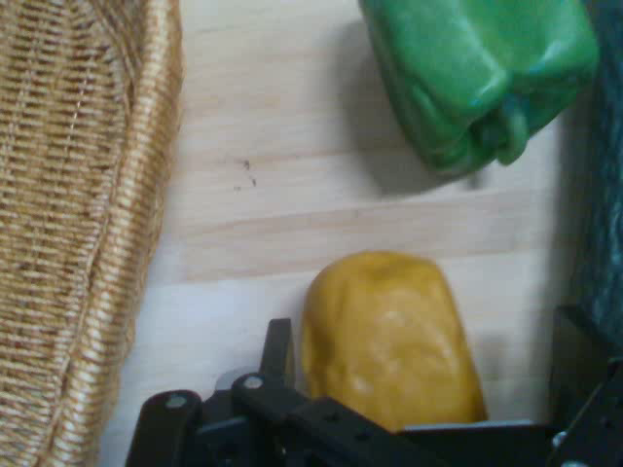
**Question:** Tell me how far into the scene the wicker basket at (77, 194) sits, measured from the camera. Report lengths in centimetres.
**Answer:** 25.1 centimetres

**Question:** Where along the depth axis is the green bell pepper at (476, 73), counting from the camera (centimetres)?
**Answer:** 18.0 centimetres

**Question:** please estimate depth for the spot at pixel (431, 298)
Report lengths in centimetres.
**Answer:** 20.0 centimetres

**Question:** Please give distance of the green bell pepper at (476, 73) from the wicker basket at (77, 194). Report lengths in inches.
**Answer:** 6.6 inches

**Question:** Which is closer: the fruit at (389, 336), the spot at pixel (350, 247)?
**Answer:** the fruit at (389, 336)

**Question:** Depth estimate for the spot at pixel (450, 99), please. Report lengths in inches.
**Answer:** 7.1 inches

